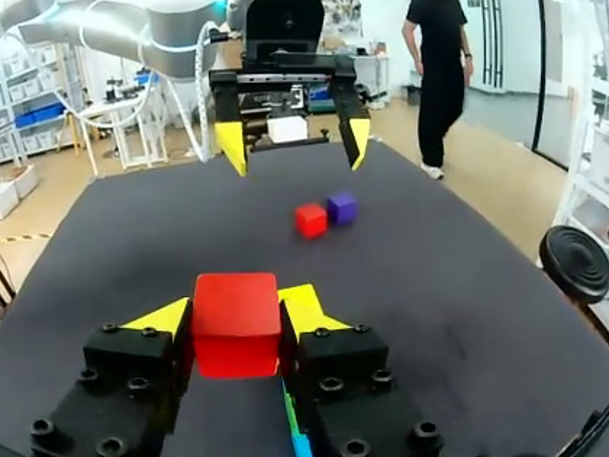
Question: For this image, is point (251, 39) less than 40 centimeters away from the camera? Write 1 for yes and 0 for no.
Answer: 1

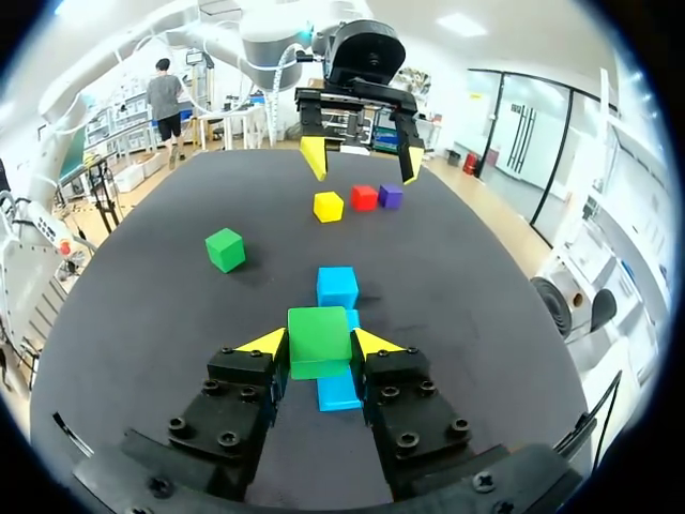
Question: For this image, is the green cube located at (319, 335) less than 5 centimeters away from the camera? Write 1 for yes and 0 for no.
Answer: 0

